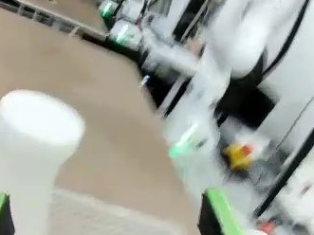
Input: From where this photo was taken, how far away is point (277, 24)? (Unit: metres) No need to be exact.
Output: Depth: 0.97 metres.
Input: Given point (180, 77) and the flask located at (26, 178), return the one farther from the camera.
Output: Point (180, 77) sits farther back.
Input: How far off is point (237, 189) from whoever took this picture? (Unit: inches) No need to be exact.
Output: Roughly 42 inches.
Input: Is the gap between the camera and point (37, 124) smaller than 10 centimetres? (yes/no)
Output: No
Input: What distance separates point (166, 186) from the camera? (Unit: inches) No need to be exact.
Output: Estimated at 22 inches.
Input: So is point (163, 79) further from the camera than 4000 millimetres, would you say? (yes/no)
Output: No
